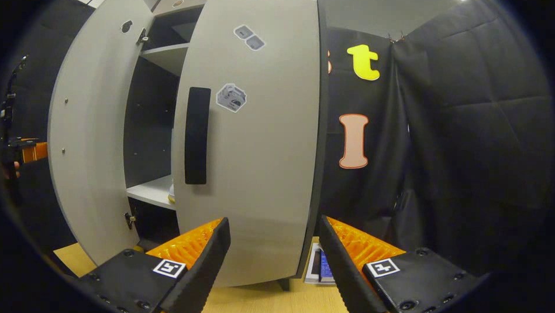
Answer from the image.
Ranking the dark vertical handle at (197, 136) and the spot at (295, 153) by depth, the farther comes out as the spot at (295, 153).
Ranking the spot at (345, 50) and the spot at (117, 149) by depth, the farther comes out as the spot at (345, 50).
Ranking the spot at (282, 119) and the spot at (392, 48) by depth, the farther comes out as the spot at (392, 48).
From where the picture was taken, the spot at (168, 31) is about 16.3 inches away.
